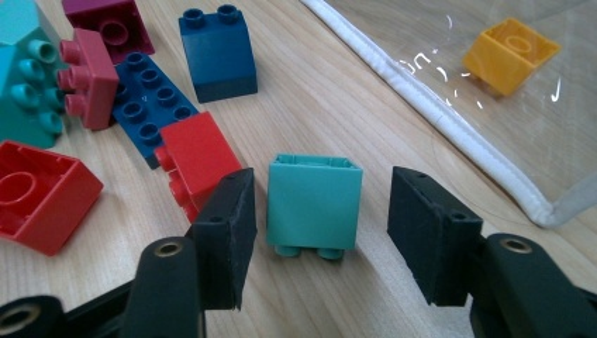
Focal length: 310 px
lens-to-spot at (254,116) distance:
16 centimetres
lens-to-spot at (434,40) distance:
20 centimetres
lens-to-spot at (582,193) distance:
11 centimetres
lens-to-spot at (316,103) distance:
16 centimetres
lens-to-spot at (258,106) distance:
16 centimetres
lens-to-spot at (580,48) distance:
20 centimetres
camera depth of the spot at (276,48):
19 centimetres
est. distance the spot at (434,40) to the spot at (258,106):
13 centimetres
